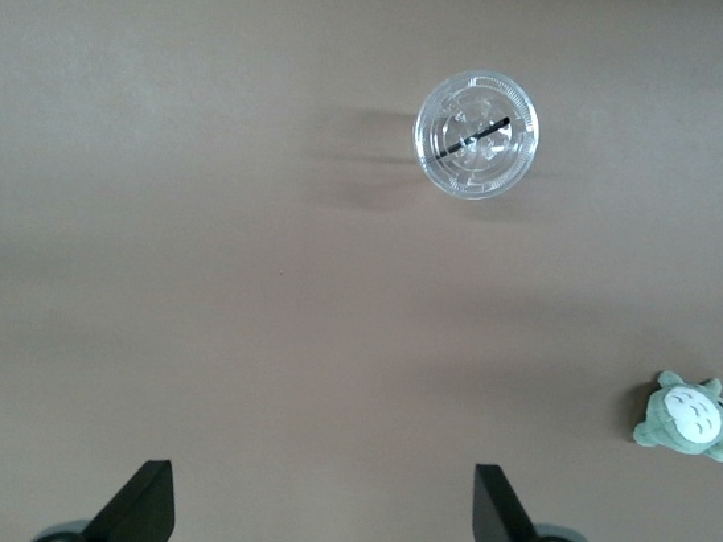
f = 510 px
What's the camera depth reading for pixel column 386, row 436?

60.8 centimeters

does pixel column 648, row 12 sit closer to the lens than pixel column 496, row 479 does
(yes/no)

no

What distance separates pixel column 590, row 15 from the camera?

52.5 centimeters

